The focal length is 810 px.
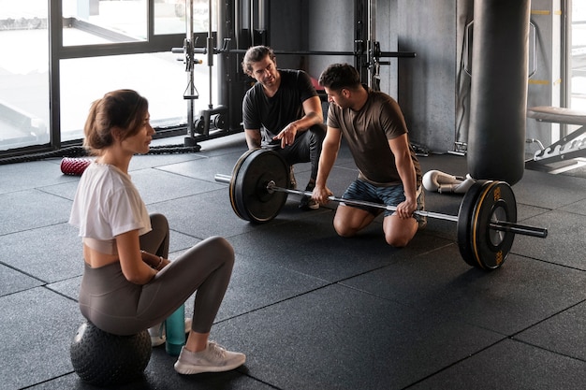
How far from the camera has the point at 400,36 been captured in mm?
6211

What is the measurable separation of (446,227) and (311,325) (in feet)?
4.90

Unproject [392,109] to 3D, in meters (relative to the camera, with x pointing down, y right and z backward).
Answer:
(-0.38, 0.44, -3.60)

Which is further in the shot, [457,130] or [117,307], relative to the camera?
[457,130]

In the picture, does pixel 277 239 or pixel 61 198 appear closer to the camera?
pixel 277 239

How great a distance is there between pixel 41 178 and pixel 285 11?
8.33 ft

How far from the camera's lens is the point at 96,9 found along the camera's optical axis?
6.09 meters

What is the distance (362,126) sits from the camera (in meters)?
3.69

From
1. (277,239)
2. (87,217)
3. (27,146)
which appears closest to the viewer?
(87,217)

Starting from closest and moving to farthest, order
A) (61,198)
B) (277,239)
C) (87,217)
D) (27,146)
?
(87,217)
(277,239)
(61,198)
(27,146)

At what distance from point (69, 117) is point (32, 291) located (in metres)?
3.23

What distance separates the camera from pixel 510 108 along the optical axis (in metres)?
4.15

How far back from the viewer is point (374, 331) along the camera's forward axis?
2797 mm

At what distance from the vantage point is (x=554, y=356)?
2.58 metres

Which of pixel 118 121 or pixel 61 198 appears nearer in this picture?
pixel 118 121

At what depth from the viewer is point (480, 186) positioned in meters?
3.29

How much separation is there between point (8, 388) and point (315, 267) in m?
1.48

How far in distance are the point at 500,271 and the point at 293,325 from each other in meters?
1.04

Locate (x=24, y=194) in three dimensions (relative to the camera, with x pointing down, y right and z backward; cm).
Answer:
(-1, -160, -486)

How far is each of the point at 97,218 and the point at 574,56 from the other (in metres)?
4.55

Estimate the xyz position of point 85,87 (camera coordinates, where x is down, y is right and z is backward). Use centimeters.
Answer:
(-82, -158, -619)

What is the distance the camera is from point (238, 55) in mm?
6609

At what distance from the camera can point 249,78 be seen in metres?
6.63
